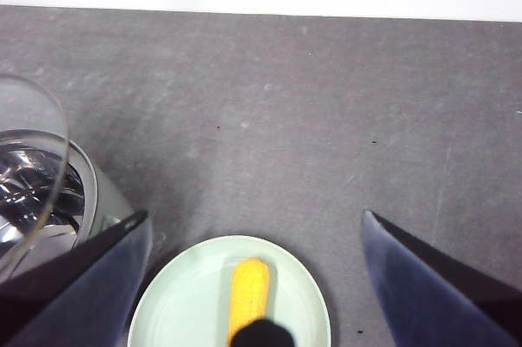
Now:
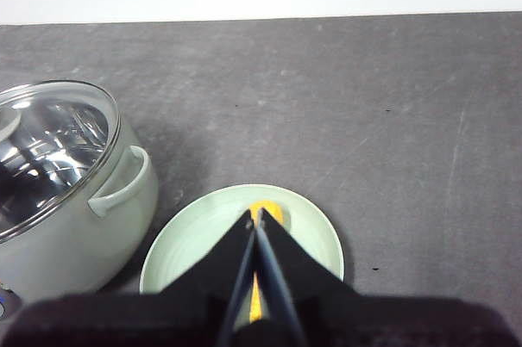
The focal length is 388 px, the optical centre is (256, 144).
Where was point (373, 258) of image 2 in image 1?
[358, 320]
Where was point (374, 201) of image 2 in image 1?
[360, 252]
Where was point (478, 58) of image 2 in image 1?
[467, 81]
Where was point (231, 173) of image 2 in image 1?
[215, 213]
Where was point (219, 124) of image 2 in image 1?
[201, 150]
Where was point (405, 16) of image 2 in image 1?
[394, 21]
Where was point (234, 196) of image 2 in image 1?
[219, 247]
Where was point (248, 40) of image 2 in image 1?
[228, 41]
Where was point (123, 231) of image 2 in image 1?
hidden
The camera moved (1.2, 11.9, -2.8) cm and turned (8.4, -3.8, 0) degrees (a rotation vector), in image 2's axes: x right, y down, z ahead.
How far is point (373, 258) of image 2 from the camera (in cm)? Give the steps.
Match in image 1: (358, 320)
Lens distortion: small
Without the rotation = (358, 320) rotated by (-8.4, 3.8, 0) degrees = (396, 399)
Shift in y = 399 - 258 = 141 px
Pixels from centre = 399 - 144 = 255 px
Depth = (focal length * move down - pixels from centre * move ahead) / shift = (388 * 11.9 - 255 * (-2.8)) / 141 = (4617.2 - (-714)) / 141 = 5331.2 / 141 = 37.8 cm
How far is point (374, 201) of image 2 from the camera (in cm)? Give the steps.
Match in image 1: (360, 252)
Lens distortion: small
Without the rotation = (360, 252) rotated by (-8.4, 3.8, 0) degrees = (395, 319)
Shift in y = 319 - 201 = 118 px
Pixels from centre = 319 - 144 = 175 px
Depth = (focal length * move down - pixels from centre * move ahead) / shift = (388 * 11.9 - 175 * (-2.8)) / 118 = (4617.2 - (-490)) / 118 = 5107.2 / 118 = 43.3 cm
